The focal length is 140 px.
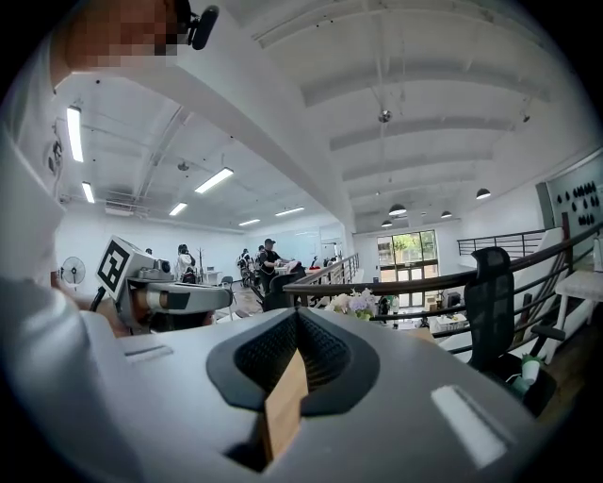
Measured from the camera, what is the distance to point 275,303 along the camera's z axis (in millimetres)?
1220

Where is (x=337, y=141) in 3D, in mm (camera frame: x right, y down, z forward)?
(877, -2340, 2977)

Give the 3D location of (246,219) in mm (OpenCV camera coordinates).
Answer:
(-2688, -983, 6682)

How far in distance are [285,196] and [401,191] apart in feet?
15.96

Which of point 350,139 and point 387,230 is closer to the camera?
point 350,139

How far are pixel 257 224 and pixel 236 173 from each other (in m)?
3.33

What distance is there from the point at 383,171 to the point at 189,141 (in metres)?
5.20

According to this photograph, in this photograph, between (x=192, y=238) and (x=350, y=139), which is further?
(x=192, y=238)

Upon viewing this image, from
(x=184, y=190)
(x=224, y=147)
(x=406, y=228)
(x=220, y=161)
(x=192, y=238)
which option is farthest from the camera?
(x=406, y=228)

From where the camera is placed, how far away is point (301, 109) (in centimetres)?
189.5

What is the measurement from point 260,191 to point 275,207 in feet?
3.79

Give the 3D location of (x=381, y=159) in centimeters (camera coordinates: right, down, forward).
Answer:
(234.4, -233.3, 354.3)

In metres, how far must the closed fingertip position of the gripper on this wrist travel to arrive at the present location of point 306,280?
1.44

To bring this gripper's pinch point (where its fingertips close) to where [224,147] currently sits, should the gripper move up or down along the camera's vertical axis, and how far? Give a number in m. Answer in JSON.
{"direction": "up", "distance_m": 2.132}

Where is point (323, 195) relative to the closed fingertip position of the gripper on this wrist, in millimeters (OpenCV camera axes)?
(383, -786, 2210)

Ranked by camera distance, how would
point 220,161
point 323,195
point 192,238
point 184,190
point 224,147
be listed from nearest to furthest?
point 323,195 → point 224,147 → point 220,161 → point 184,190 → point 192,238

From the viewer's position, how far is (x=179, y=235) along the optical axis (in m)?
4.71

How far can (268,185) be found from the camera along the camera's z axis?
186.50 inches

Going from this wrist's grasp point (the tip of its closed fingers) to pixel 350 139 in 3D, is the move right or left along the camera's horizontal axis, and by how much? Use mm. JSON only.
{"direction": "right", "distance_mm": 1152}

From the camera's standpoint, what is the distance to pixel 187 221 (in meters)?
4.90

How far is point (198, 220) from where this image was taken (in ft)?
17.20

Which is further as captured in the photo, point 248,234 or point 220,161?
point 248,234

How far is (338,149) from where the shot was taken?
10.153 ft

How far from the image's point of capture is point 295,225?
621.4cm

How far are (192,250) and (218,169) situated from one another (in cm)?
366.7

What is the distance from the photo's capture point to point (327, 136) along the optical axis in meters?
2.77

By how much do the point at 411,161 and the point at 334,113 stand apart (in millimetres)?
3039
